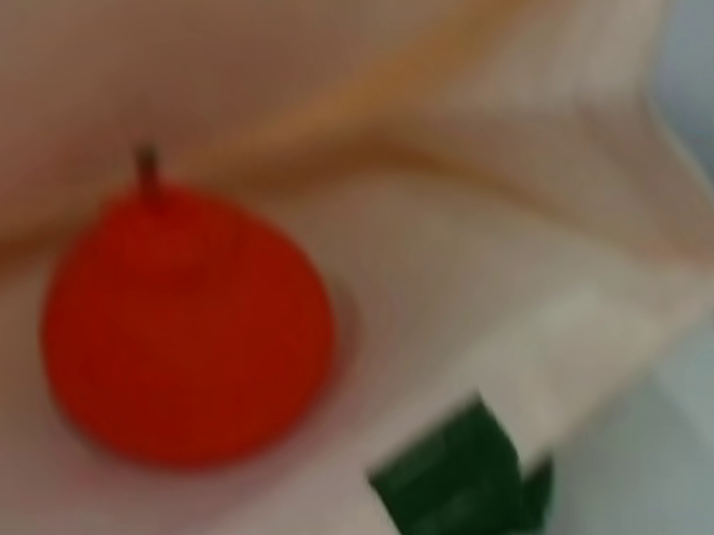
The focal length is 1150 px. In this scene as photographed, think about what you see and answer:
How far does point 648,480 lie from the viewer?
12.94 inches

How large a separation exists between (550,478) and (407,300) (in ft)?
0.280

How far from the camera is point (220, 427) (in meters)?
0.339

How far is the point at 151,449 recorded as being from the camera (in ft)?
1.111

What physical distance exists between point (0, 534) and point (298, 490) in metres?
0.082

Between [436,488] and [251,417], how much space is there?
0.219 ft

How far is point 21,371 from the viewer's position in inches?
14.96

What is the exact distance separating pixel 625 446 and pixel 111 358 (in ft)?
0.505

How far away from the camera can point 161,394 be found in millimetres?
337

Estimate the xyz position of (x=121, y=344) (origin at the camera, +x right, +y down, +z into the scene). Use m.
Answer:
(-0.068, 0.023, 0.338)

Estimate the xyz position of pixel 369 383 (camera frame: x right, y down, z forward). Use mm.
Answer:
(4, 36, 361)

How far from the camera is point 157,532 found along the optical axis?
1.051 feet

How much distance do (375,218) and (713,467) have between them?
0.476 ft

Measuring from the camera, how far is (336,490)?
1.081 ft

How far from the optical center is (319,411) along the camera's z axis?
0.355m

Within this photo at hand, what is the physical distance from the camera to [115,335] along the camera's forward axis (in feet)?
1.112

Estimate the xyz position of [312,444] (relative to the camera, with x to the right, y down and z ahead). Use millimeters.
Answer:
(-14, 53, 345)
